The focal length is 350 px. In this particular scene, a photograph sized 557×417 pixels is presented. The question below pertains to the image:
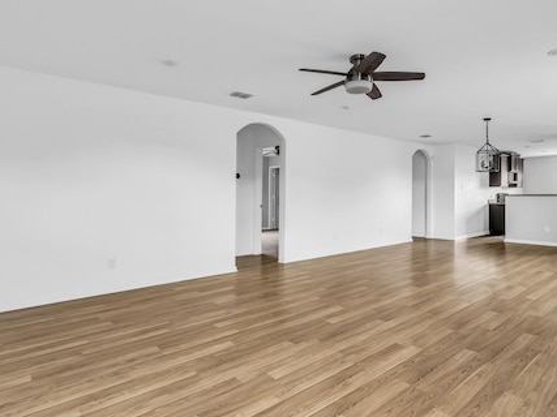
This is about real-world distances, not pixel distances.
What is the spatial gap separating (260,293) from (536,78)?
4066mm

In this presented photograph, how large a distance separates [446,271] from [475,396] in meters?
3.48

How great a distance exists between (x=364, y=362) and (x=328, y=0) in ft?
8.31

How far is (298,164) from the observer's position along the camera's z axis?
634 cm

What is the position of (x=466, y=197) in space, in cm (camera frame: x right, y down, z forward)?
(511, -30, 887)

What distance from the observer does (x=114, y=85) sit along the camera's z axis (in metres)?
4.62

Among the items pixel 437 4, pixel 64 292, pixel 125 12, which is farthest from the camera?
pixel 64 292

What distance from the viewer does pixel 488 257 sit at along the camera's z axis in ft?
20.0

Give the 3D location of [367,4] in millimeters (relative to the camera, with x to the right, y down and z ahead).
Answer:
(630, -1424, 2380)

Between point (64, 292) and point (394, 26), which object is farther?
point (64, 292)

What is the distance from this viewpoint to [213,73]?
4.02 m

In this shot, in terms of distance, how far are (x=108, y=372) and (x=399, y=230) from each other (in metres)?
6.92

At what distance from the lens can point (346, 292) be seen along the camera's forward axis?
13.9 ft

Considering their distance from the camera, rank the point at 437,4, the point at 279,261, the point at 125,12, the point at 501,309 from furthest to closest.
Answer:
the point at 279,261
the point at 501,309
the point at 125,12
the point at 437,4

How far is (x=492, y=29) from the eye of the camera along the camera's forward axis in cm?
257

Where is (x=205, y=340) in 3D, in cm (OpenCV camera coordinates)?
(-57, 109, 303)

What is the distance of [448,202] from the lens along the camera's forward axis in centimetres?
862

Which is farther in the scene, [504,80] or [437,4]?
[504,80]

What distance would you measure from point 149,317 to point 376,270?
3252mm

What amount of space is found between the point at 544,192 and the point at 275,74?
11.3 m

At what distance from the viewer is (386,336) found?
2859 millimetres

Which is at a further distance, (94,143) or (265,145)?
(265,145)

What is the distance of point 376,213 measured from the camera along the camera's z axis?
25.3 feet
